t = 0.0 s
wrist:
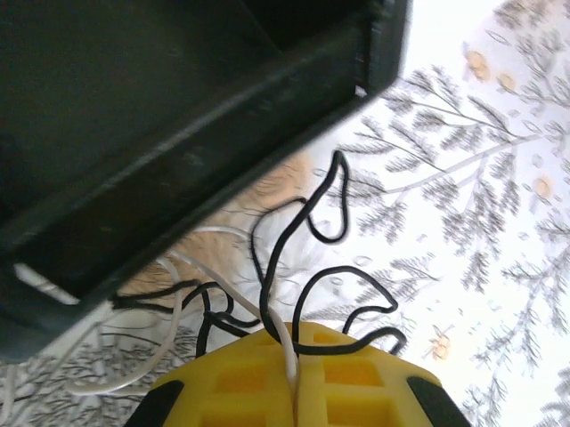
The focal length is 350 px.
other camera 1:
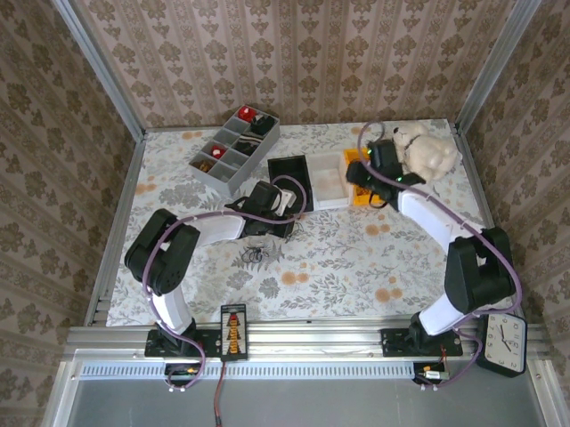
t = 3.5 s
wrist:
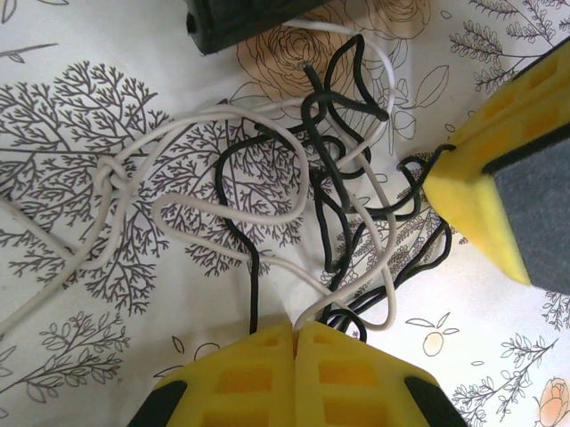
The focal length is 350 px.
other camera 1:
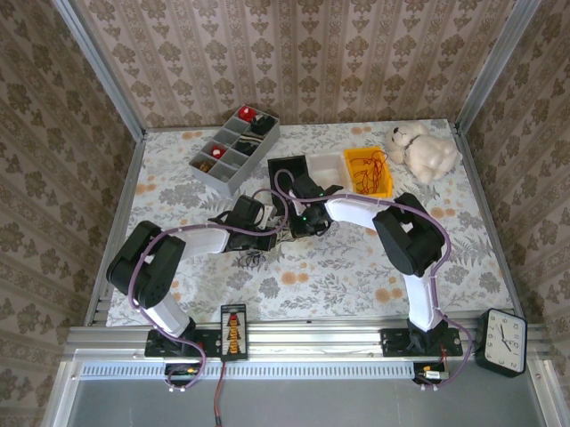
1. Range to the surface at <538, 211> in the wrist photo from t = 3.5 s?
~7.2 centimetres
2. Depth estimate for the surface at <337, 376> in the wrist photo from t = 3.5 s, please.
~7.3 centimetres
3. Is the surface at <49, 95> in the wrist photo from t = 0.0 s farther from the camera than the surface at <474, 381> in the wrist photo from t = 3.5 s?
No
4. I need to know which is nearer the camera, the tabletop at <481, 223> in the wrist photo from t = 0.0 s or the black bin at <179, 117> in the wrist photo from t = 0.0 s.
The black bin
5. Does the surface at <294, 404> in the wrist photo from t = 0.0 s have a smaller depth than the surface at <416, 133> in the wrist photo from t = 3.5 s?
Yes
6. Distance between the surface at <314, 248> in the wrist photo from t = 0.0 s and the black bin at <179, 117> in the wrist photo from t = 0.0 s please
~7.2 centimetres
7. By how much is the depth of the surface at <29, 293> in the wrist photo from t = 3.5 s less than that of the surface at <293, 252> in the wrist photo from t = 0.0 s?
4.6 centimetres
